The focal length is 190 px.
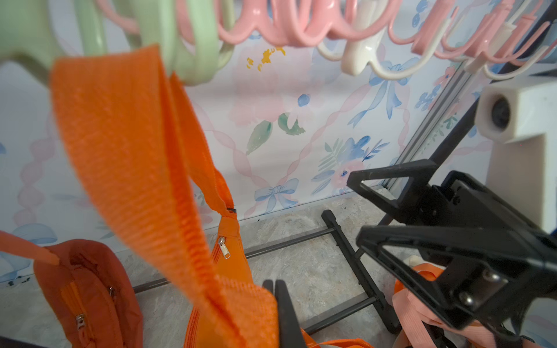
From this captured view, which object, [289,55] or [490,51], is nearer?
[490,51]

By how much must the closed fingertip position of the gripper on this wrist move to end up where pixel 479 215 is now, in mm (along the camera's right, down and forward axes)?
(147, -25, 44)

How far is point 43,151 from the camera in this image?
0.968ft

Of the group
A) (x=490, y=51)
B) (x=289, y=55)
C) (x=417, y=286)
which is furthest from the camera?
(x=289, y=55)

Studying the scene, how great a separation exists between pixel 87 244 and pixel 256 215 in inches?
15.39

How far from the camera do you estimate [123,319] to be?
336 millimetres

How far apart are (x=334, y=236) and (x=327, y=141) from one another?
26.4 cm

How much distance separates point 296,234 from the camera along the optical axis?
0.569 metres

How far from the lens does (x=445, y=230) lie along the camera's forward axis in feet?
0.385

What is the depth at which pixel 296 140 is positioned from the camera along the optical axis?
0.489 metres

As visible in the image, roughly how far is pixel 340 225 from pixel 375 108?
13.25 inches

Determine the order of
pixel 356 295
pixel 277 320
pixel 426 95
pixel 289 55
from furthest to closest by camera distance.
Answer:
pixel 426 95, pixel 356 295, pixel 289 55, pixel 277 320

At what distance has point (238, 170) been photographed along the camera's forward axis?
0.476 metres

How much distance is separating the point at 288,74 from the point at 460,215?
33.1cm

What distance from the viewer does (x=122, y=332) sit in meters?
0.332

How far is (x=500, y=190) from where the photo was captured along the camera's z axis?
14.7 cm

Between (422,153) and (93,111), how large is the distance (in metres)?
0.850

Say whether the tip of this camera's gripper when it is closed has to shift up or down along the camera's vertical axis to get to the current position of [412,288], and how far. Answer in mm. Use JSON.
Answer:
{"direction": "down", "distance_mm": 20}

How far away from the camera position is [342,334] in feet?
1.370

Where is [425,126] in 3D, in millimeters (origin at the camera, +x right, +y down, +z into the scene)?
(495, -157, 638)

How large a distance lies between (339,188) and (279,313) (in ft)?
2.229

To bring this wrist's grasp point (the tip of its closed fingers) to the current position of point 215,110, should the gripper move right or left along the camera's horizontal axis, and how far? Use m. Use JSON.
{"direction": "left", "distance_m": 0.110}

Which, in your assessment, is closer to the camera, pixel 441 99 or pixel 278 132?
pixel 278 132

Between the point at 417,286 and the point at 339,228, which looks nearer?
the point at 417,286

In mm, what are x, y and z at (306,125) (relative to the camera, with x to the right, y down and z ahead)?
(77, -117, 471)

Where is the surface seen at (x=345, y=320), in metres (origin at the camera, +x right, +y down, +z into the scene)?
(0.161, 0.302, 0.437)

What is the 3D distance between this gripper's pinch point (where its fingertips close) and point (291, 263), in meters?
0.446
